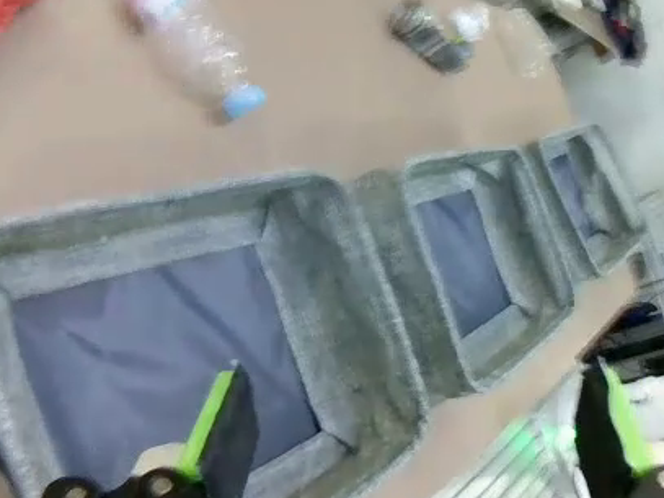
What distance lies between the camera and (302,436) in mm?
446

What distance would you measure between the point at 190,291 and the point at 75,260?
0.296ft

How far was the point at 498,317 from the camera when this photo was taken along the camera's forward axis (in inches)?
26.50

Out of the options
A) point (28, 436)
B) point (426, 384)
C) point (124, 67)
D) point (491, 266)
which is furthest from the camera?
point (491, 266)

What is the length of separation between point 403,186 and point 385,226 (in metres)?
0.039

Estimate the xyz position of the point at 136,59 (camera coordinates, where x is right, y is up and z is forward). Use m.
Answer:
(-0.162, 0.152, 0.448)

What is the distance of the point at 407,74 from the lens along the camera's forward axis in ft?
2.332

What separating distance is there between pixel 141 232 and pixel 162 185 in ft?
0.174

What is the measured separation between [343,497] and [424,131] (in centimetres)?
46.3

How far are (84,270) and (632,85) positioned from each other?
3705mm

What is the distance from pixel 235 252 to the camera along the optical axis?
45.4cm

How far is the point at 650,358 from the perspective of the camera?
75.05 inches

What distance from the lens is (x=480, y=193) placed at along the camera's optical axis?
0.717m

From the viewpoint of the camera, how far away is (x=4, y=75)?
1.195ft

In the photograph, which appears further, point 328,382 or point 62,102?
point 328,382

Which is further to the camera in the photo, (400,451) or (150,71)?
(150,71)

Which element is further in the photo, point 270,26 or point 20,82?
point 270,26

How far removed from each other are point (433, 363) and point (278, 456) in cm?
16.2

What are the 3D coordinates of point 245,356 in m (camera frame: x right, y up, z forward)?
(-0.065, -0.080, 0.434)

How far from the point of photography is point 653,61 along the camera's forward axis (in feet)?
10.348

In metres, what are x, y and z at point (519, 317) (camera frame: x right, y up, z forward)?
(0.229, -0.086, 0.698)

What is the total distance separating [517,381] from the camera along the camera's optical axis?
2.241ft

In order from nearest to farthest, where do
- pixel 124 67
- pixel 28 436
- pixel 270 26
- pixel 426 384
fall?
pixel 28 436, pixel 124 67, pixel 426 384, pixel 270 26
